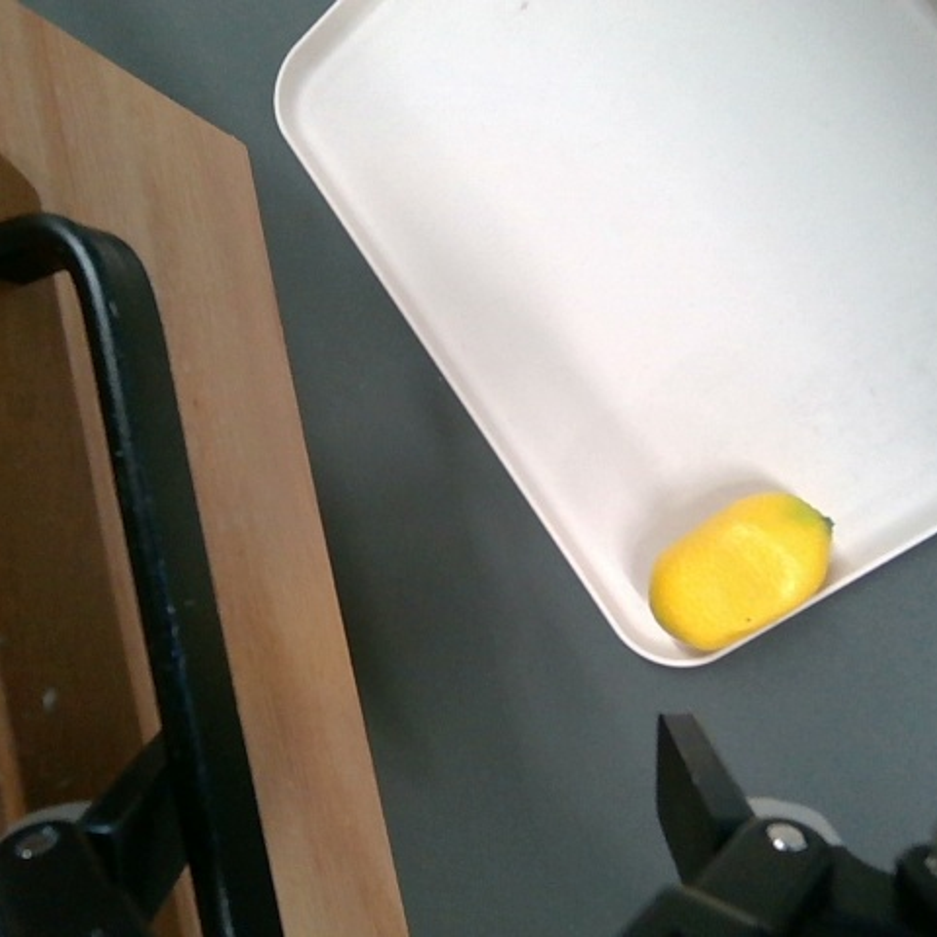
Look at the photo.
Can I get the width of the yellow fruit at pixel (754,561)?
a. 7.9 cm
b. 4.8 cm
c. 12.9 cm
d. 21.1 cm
b.

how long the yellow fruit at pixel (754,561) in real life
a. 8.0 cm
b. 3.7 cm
a.

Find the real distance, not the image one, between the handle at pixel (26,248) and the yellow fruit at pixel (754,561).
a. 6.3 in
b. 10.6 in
b.

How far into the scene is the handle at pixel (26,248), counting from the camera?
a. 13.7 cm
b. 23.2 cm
a.

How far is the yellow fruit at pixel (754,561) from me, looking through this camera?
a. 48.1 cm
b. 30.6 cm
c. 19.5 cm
b.

